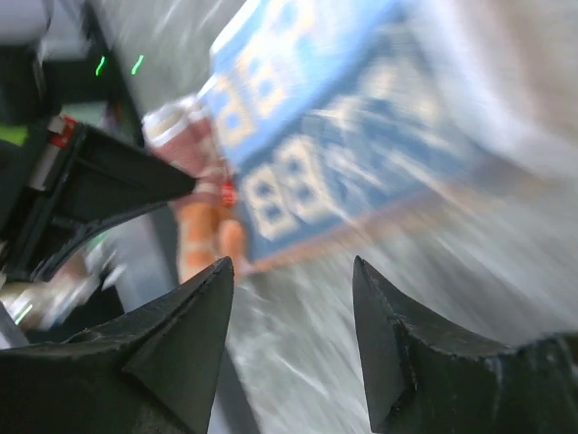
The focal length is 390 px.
The image puts the surface at <98, 214> at a depth of 0.249 meters.
Of the surface at <378, 185> and the surface at <571, 205>, nearest the camera position is the surface at <571, 205>.
In this image, the depth of the surface at <262, 119> is roughly 0.238 meters.
In camera coordinates, the towel at <318, 143> has a depth of 0.201 meters.
Measured from the camera, the surface at <388, 150> is 0.165 meters away.
In camera coordinates, the surface at <503, 213> has a depth of 0.131 meters.
